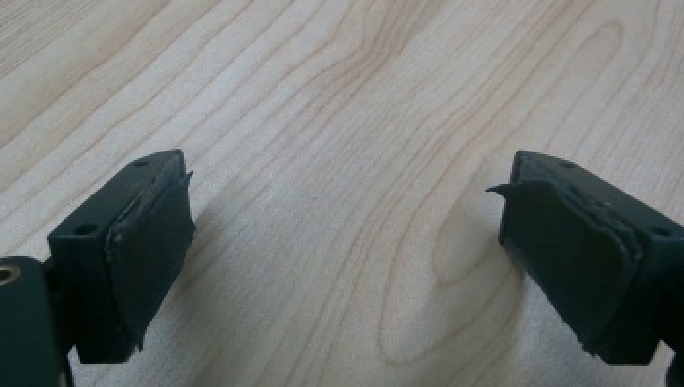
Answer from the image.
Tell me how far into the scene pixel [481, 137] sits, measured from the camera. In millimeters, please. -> Around 118 mm.
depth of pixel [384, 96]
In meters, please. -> Around 0.121 m.
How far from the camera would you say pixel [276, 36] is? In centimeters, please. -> Around 12.8 cm.
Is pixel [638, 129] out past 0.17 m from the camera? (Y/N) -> N.
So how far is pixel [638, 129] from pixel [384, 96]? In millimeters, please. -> Around 71 mm.
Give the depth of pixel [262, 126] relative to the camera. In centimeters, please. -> Around 11.5 cm.
